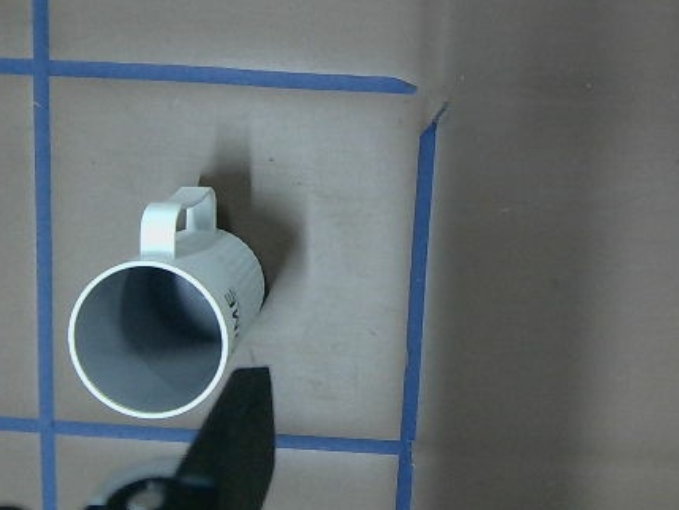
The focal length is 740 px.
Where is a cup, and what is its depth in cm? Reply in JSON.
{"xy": [157, 323], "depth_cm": 46.0}
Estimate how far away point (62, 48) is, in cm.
45.1
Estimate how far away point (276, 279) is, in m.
0.474
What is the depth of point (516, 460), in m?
0.491
